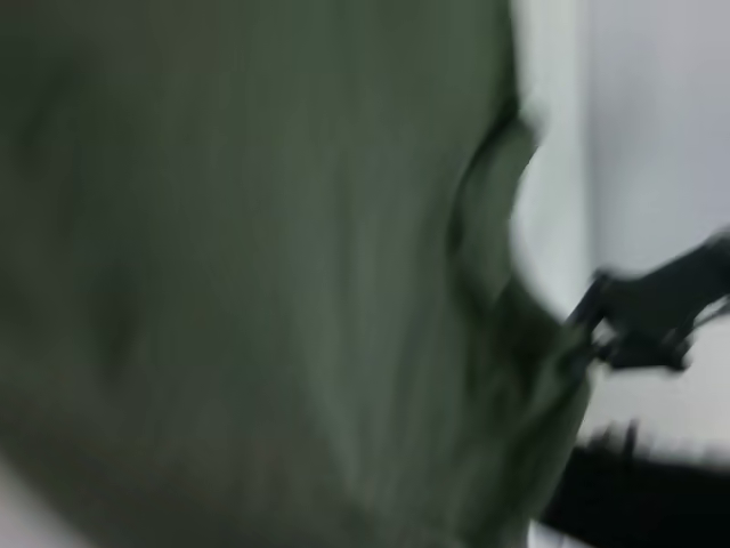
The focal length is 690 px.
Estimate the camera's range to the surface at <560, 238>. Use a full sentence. The distance between the lens and the surface at <560, 238> is 716 mm.
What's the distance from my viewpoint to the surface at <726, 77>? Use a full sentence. From the look of it, the surface at <726, 77> is 733 mm from the camera.
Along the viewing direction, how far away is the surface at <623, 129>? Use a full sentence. The distance between the lens and the surface at <623, 129> is 791 mm.
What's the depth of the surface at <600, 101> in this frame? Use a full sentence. Seen from the camera, the surface at <600, 101> lies at a depth of 796 mm.
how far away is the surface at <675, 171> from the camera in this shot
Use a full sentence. The distance between the camera and the surface at <675, 171> comes out to 774 mm.
